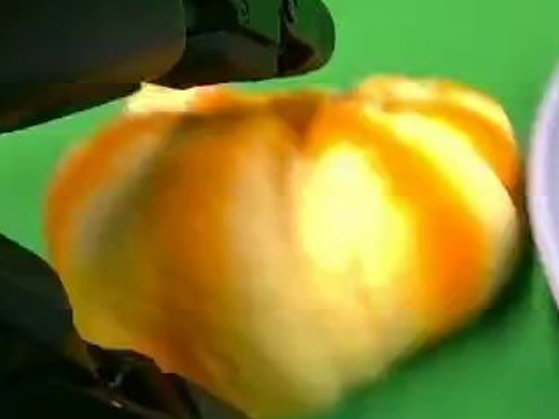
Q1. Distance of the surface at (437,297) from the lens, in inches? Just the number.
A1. 5.3

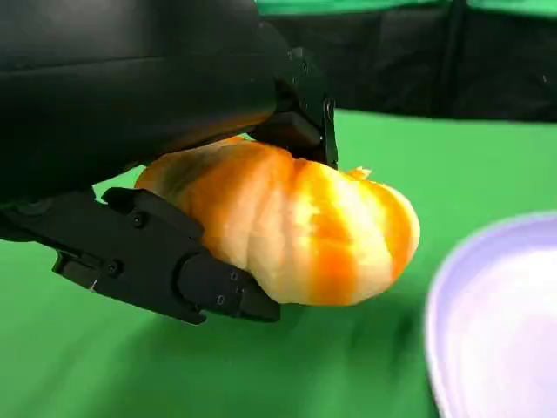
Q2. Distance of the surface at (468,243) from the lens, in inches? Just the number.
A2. 6.1

